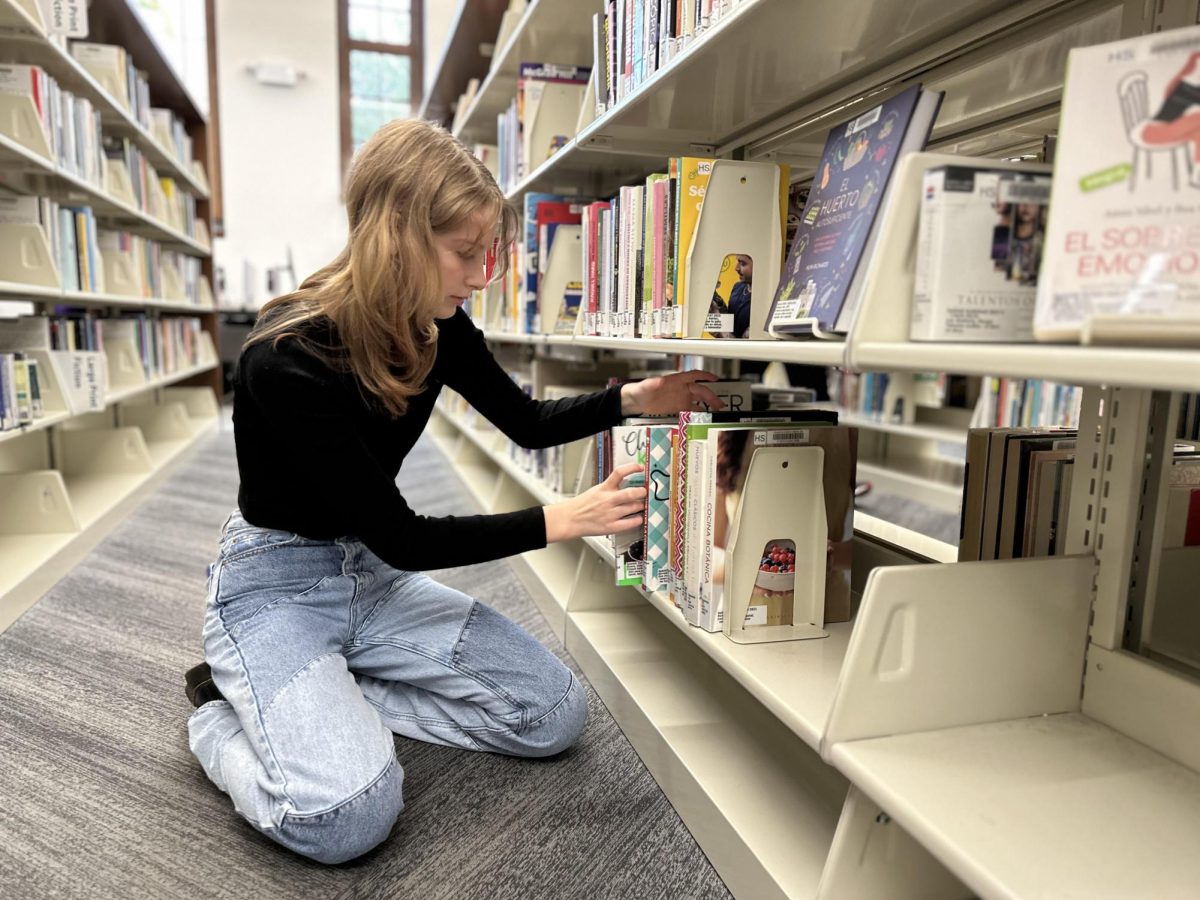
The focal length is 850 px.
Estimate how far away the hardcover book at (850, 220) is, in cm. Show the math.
Edges: (899, 92), (796, 336)
True span ≈ 32.0 cm
Span in the image = √((899 − 796)² + (336 − 92)²) = 265 px
Distance = focal length × true span / span in the image = 850 × 32.0 / 265 = 102.6 cm
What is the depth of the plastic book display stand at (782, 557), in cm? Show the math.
Edges: (779, 446), (773, 642)
True span ≈ 27.1 cm
Span in the image = √((779 − 773)² + (642 − 446)²) = 196 px
Distance = focal length × true span / span in the image = 850 × 27.1 / 196 = 117.5 cm
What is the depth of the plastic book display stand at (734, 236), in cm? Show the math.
Edges: (743, 160), (728, 335)
True span ≈ 28.0 cm
Span in the image = √((743 − 728)² + (335 − 160)²) = 176 px
Distance = focal length × true span / span in the image = 850 × 28.0 / 176 = 135.2 cm
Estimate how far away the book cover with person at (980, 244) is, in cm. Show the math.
Edges: (980, 168), (980, 342)
True span ≈ 16.4 cm
Span in the image = 342 − 168 = 174 px
Distance = focal length × true span / span in the image = 850 × 16.4 / 174 = 80.1 cm
